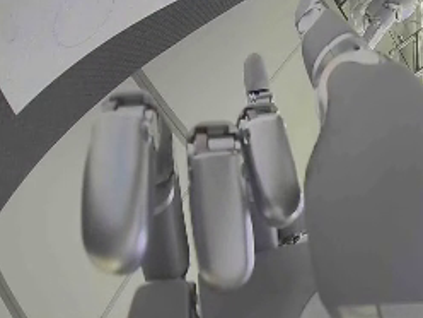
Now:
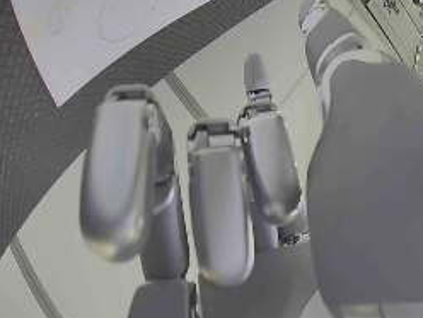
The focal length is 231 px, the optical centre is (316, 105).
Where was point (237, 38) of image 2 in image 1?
[207, 36]
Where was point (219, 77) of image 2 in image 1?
[187, 76]
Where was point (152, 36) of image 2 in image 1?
[111, 40]
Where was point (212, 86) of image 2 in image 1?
[180, 85]
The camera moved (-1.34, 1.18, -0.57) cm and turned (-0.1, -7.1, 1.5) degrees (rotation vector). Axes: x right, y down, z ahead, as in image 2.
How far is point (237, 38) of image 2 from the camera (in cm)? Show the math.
Match in image 1: (207, 36)
Lens distortion: too large to triangulate
Estimated depth ≈ 117.5 cm
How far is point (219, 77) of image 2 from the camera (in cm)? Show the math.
Match in image 1: (187, 76)
Lens distortion: too large to triangulate
Estimated depth ≈ 108.2 cm
